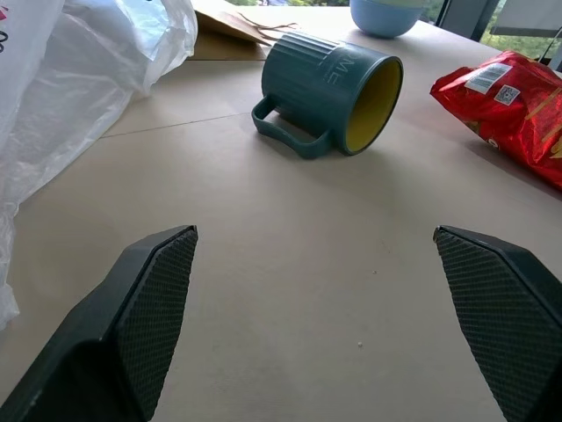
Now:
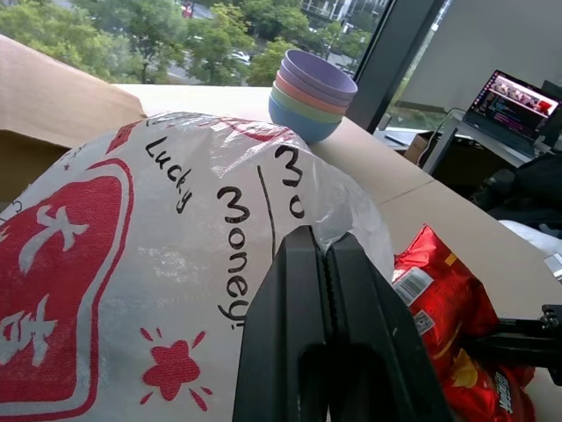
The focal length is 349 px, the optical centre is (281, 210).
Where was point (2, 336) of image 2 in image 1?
out of view
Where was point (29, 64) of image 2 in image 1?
out of view
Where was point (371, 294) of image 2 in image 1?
on the gripper
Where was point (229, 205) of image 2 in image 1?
out of view
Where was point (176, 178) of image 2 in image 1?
out of view
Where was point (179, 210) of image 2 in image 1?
out of view
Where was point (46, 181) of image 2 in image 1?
out of view
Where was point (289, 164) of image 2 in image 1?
out of view
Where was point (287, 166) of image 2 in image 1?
out of view
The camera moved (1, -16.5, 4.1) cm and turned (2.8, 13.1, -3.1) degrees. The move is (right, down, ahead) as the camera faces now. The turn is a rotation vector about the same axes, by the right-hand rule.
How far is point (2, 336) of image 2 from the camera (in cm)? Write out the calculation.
Same point in image 1: out of view, so can't triangulate
Depth: about 12.4 cm
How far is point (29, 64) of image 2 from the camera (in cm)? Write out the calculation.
Same point in image 1: out of view, so can't triangulate
Depth: about 31.6 cm
